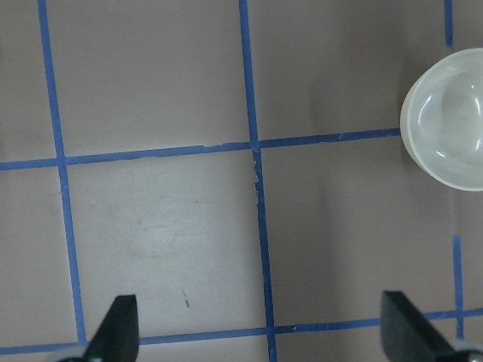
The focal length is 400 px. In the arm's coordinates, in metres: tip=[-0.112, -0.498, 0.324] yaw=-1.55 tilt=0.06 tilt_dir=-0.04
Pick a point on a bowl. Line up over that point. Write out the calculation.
Bowl: pixel (449, 114)
Where the gripper would land: (237, 190)
Error right in the image ≈ 0.259 m
Error up in the image ≈ 0.088 m
Image right, in the arm's axes = (cos(yaw), sin(yaw)) = (cos(-1.55), sin(-1.55)) = (0.021, -1.000)
Image up, in the arm's axes = (-sin(yaw), cos(yaw)) = (1.000, 0.021)
Move = error right * image right + error up * image up = 0.259 * (0.021, -1.000) + 0.088 * (1.000, 0.021) = (0.093, -0.257) m
New position = tip + move = (-0.112, -0.498) + (0.093, -0.257) = (-0.019, -0.755) m
Length of the move = sqrt(0.093^2 + (-0.257)^2) = 0.273 m
Lined up to begin with (within 0.02 m)? 0.273 >= 0.02, so no
